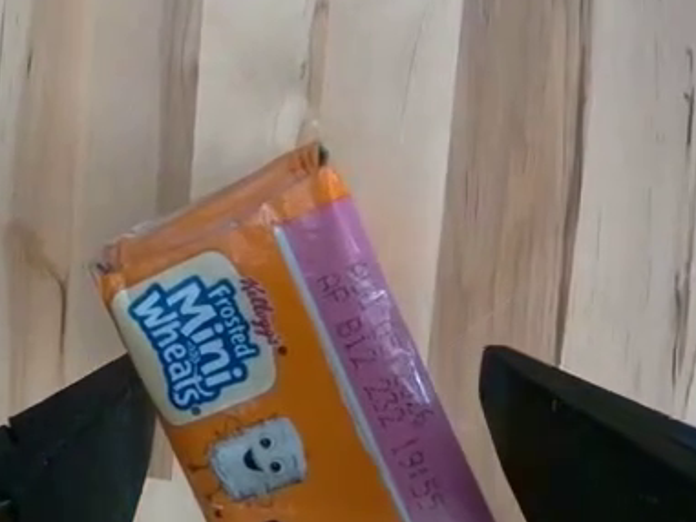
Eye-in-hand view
**To aim at the orange-red cereal box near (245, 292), must I shift up or down in what my camera sees?**
up

**lateral delta fingertips to the orange-red cereal box**
left: 1.4 centimeters

